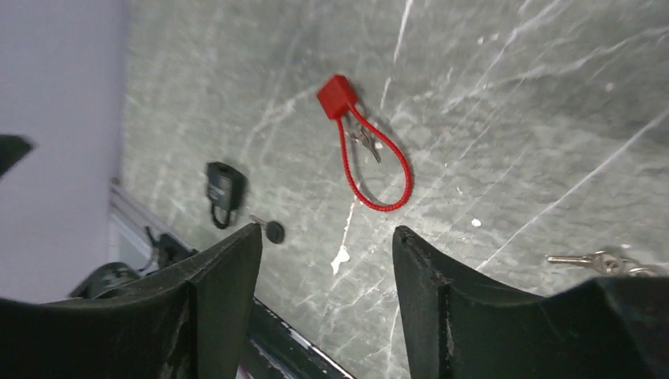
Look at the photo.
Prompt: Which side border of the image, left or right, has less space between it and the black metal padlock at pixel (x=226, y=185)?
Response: Left.

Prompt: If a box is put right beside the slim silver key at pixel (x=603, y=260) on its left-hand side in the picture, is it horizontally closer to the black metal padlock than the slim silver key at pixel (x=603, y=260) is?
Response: Yes.

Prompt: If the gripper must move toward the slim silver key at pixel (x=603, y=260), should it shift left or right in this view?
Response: Right.

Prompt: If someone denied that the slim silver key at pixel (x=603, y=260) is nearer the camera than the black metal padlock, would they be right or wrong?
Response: Wrong.

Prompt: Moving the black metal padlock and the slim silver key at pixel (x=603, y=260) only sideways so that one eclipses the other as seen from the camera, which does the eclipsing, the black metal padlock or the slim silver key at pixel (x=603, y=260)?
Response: The slim silver key.

